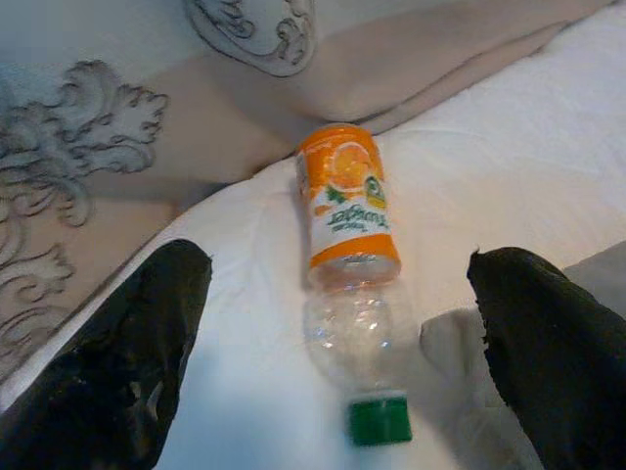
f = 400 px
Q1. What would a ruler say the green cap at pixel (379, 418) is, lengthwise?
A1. 3.2 centimeters

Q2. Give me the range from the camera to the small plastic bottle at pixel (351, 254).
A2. 22.5 centimeters

